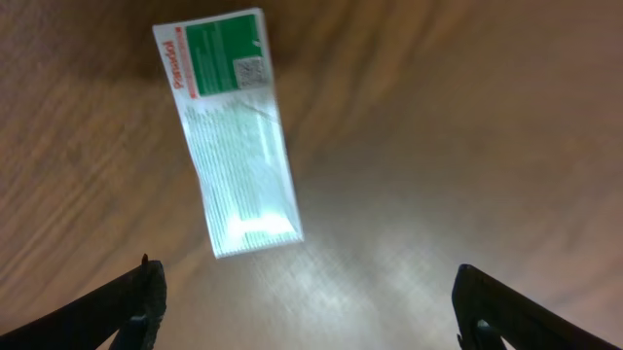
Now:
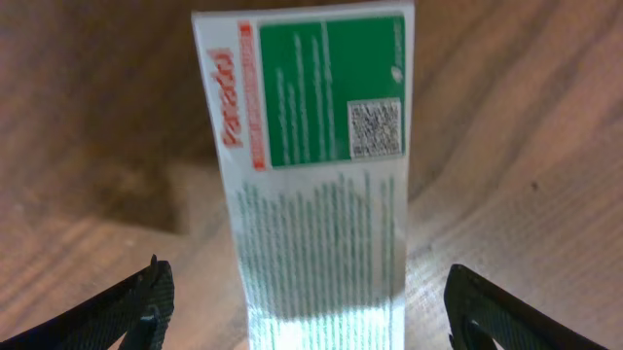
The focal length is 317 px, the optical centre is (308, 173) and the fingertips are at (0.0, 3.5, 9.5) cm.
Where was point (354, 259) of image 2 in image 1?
[251, 143]
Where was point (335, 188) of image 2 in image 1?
[233, 104]
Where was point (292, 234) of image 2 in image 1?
[215, 132]
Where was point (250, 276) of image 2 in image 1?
[197, 159]
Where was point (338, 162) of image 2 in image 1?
[233, 91]
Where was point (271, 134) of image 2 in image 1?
[197, 79]
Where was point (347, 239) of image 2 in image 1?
[245, 132]
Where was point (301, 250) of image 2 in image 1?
[221, 140]
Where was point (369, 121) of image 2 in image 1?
[246, 68]
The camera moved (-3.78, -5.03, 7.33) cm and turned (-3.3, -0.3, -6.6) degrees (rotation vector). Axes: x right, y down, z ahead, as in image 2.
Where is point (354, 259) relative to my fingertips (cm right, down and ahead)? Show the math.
Match in image 1: (251, 143)
Lens distortion: small
Corrected for the turn = (251, 143) rotated by (3.3, 0.3, 6.6) degrees = (257, 118)
Parallax in y = 118 − 259 = -141 px
Pixels from centre = 118 − 173 = -55 px
Depth = (focal length × move down − pixels from centre × move ahead) ÷ parallax = (317 × (-5.03) − (-55) × 7.33) ÷ (-141) = (-1594.51 − (-403.15)) ÷ (-141) = -1191.36 ÷ (-141) = 8.4 cm
Right of the camera = (x − centre x) × depth ÷ focal length = (354 − 308) × 8.4 ÷ 317 = 1.2 cm
Down from the camera = (y − centre y) × depth ÷ focal length = (259 − 173) × 8.4 ÷ 317 = 2.3 cm
From the fingertips = (right, down, depth) − fingertips = (1.2, 2.3, 8.4) − (0.0, 3.5, 9.5) = (1.2, -1.2, -1.1) cm
Between the fingers? maybe
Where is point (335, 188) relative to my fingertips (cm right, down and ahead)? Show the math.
Match in image 1: (233, 104)
Lens distortion: small
Corrected for the turn = (233, 104) rotated by (3.3, 0.3, 6.6) degrees = (243, 77)
Parallax in y = 77 − 188 = -111 px
Pixels from centre = 77 − 173 = -96 px
Depth = (focal length × move down − pixels from centre × move ahead) ÷ parallax = (317 × (-5.03) − (-96) × 7.33) ÷ (-111) = (-1594.51 − (-703.68)) ÷ (-111) = -890.83 ÷ (-111) = 8.0 cm
Right of the camera = (x − centre x) × depth ÷ focal length = (335 − 308) × 8.0 ÷ 317 = 0.7 cm
Down from the camera = (y − centre y) × depth ÷ focal length = (188 − 173) × 8.0 ÷ 317 = 0.4 cm
From the fingertips = (right, down, depth) − fingertips = (0.7, 0.4, 8.0) − (0.0, 3.5, 9.5) = (0.7, -3.1, -1.5) cm
Between the fingers? no
